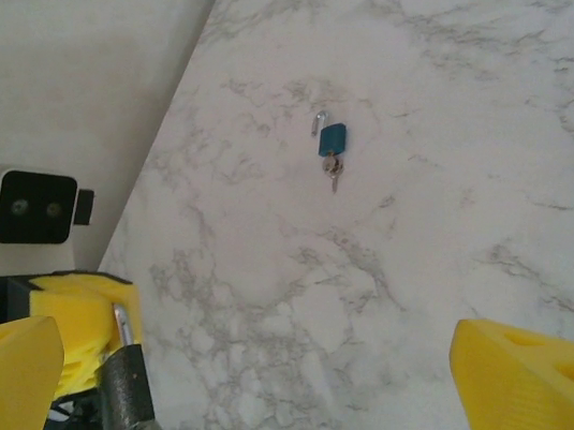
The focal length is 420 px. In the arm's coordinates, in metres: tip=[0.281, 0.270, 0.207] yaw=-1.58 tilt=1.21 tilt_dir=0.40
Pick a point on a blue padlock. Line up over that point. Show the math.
Blue padlock: pixel (333, 135)
Spot straight below the gripper: (548, 410)
Gap right in the image ≈ -0.089 m
Gap up in the image ≈ 0.213 m
Image right, in the arm's axes = (cos(yaw), sin(yaw)) = (cos(-1.58), sin(-1.58)) = (-0.009, -1.000)
Image up, in the arm's axes = (-sin(yaw), cos(yaw)) = (1.000, -0.009)
Move = gap right * image right + gap up * image up = -0.089 * (-0.009, -1.000) + 0.213 * (1.000, -0.009) = (0.214, 0.087) m
Target = tip + move = (0.281, 0.270) + (0.214, 0.087) = (0.495, 0.357) m
Distance to move = sqrt(0.214^2 + 0.087^2) = 0.231 m
Lined up before moving (within 0.02 m)? 0.231 >= 0.02, so no
